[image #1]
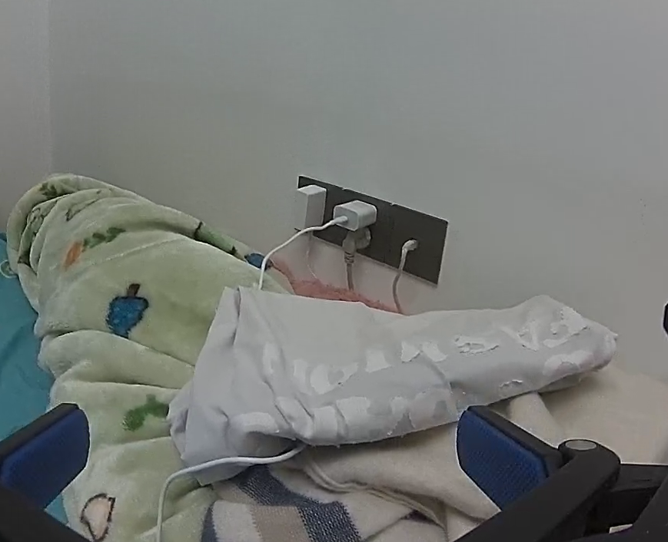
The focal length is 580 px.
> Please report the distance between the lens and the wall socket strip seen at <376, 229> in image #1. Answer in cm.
80.4 centimeters
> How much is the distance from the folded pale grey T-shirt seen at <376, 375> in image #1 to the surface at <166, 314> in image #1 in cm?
28.8 centimeters
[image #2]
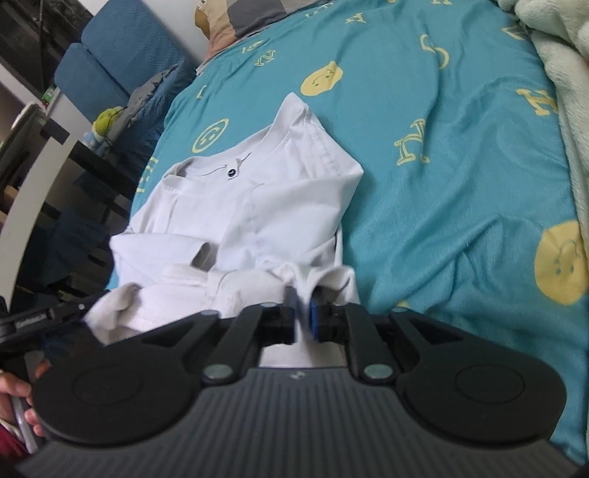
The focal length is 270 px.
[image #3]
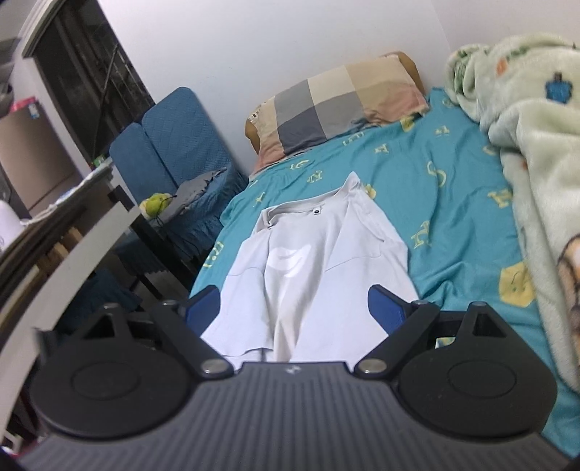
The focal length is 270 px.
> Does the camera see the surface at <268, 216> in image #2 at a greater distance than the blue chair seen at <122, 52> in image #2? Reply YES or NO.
NO
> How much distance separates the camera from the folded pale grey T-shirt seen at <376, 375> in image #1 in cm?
41.4 centimeters
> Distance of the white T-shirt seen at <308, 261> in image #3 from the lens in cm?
43.8 centimeters
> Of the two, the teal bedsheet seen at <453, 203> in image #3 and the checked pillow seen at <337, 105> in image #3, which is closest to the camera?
the teal bedsheet
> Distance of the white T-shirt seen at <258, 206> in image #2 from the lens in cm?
20.0 centimeters
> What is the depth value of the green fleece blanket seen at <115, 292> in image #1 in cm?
63.5 centimeters
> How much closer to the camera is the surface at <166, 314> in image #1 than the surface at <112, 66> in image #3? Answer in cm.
61.6 centimeters
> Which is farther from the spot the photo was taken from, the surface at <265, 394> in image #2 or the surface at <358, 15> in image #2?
the surface at <358, 15> in image #2
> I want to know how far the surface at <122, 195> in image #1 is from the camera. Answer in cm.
88.6 centimeters
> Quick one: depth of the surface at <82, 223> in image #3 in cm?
69.8 centimeters
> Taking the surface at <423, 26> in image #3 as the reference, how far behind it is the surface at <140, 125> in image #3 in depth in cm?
35.4 centimeters
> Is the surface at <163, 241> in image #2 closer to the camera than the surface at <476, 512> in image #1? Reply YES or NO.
YES
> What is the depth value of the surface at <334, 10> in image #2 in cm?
46.4 centimeters
